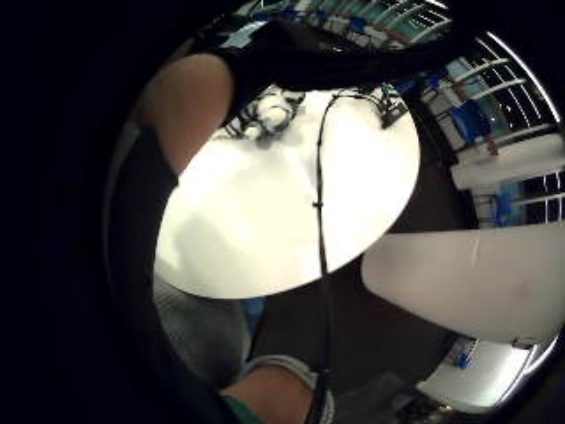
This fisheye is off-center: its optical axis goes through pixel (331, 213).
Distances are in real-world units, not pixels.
Going straight from the spot at (237, 248) to the spot at (396, 145) covers 44.0 cm.
The distance between the camera and the spot at (233, 294) comes out to 16.3 cm.
In camera coordinates, the spot at (338, 136) has a depth of 29.4 cm.
